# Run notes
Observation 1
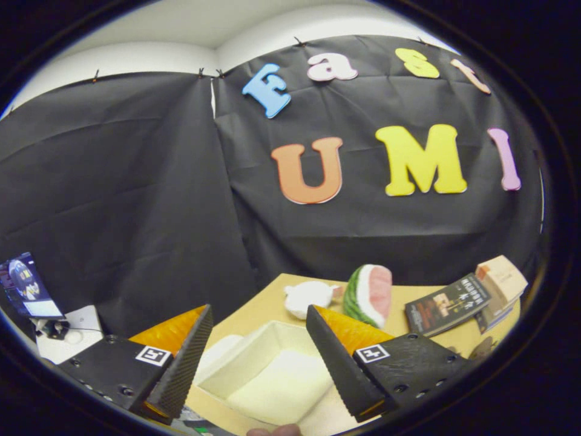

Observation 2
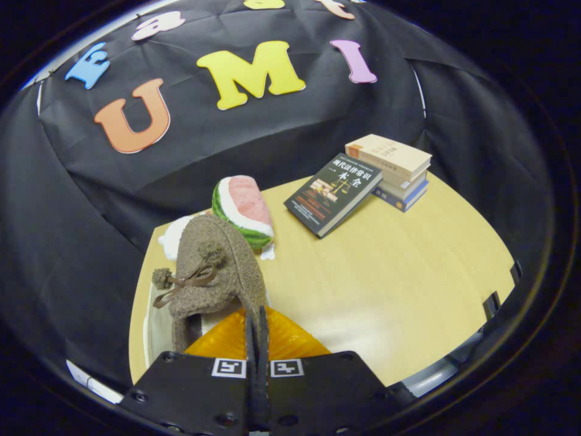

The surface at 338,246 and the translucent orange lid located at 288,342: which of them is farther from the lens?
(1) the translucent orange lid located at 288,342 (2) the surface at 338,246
2
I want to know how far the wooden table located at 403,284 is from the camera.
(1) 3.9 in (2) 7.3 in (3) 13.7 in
3
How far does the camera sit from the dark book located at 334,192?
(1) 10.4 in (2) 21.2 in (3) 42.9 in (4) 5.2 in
2
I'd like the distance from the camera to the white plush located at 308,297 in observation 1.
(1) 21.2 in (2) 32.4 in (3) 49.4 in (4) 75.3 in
1
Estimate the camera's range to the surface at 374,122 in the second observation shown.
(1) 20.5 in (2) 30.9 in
2
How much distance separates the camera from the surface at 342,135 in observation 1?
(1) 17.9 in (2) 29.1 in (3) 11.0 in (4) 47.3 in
2
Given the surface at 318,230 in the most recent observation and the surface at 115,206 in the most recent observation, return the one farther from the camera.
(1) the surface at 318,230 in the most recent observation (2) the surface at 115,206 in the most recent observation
2
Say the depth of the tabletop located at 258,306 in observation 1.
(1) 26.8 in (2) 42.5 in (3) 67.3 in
1
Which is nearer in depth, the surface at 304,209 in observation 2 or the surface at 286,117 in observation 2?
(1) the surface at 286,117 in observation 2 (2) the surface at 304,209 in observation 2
2
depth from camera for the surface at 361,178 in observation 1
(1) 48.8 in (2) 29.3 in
2
